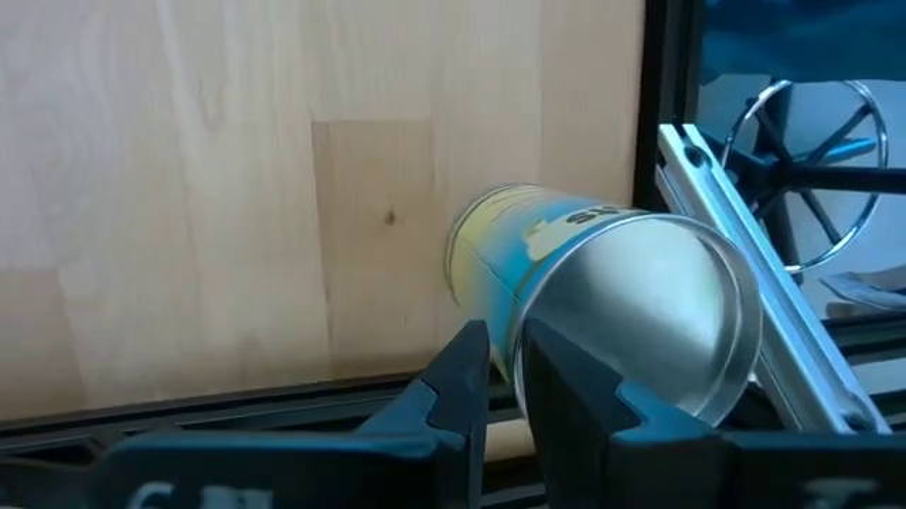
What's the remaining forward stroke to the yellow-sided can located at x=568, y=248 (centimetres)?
~1.2 cm

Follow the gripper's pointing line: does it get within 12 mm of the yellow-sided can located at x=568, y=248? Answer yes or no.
no

